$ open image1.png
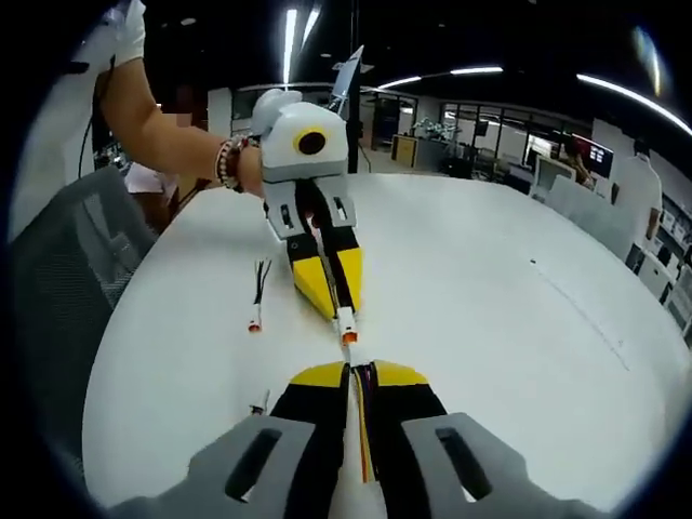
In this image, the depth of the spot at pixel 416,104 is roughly four hundred eighty-eight centimetres.
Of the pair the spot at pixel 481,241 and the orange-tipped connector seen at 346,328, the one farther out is the spot at pixel 481,241.
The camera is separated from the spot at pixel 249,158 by twenty-two centimetres.
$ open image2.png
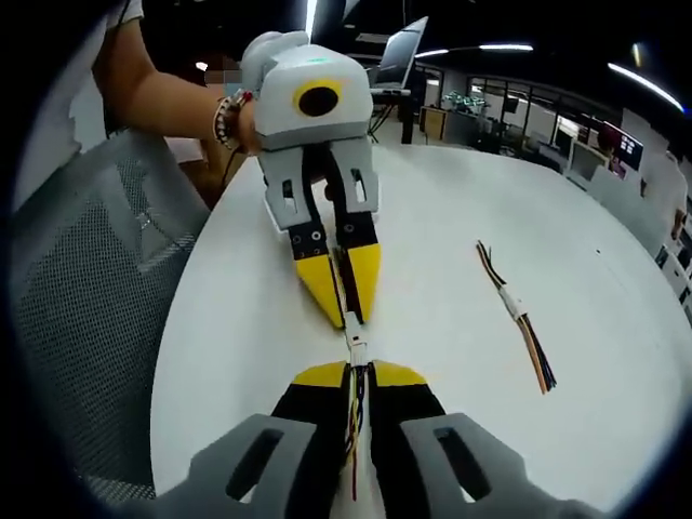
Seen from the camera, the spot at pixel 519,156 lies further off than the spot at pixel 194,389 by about three hundred eighteen centimetres.
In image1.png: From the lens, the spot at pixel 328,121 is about sixteen centimetres away.
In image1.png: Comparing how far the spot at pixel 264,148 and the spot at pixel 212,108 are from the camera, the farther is the spot at pixel 212,108.
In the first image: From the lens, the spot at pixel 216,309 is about nineteen centimetres away.
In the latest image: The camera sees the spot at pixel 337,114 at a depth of twelve centimetres.
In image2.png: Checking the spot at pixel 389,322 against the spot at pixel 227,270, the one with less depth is the spot at pixel 389,322.
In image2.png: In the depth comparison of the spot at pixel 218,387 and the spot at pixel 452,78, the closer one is the spot at pixel 218,387.
